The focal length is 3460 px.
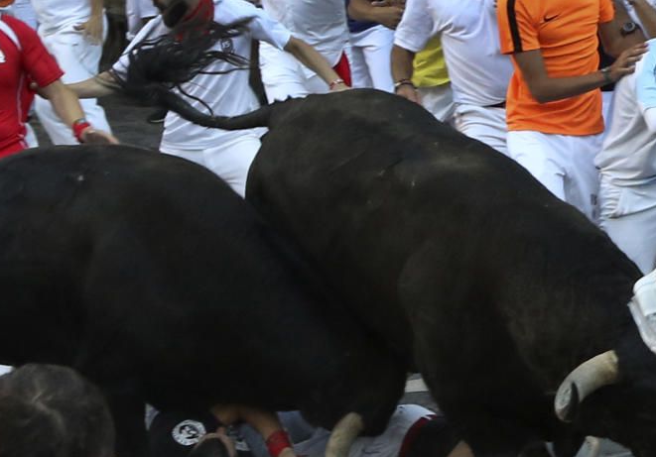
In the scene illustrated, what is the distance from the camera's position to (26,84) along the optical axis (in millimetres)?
16754

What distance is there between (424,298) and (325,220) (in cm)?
104

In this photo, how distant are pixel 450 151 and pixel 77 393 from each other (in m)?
7.27

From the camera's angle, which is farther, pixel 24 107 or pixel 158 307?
pixel 24 107

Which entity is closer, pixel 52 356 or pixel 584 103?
pixel 52 356

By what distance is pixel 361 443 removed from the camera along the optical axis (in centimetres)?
1356

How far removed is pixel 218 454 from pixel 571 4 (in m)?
4.03

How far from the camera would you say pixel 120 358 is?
13091 mm

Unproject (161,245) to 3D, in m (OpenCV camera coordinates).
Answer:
(-0.63, 0.06, 13.10)

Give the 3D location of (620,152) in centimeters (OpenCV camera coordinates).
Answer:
(132, -34, 1559)

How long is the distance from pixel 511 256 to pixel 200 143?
5940 mm

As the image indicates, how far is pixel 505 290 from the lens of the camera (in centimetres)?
1192

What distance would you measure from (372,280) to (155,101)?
3044 mm

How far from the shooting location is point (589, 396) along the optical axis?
11419mm

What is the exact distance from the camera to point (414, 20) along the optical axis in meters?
18.1

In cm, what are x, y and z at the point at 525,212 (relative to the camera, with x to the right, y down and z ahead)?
(70, -6, 1224)

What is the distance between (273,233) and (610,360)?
2.75 meters

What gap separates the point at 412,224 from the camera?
12654 millimetres

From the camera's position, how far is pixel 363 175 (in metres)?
13.1

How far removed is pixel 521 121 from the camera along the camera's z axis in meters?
16.4
